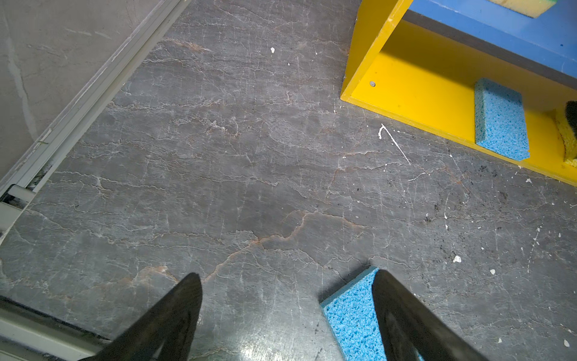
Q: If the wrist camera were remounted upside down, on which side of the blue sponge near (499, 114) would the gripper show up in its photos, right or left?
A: right
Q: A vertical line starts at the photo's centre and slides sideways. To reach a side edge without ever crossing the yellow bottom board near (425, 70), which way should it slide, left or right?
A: left
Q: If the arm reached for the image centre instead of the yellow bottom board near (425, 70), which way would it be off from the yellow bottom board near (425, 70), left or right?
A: left
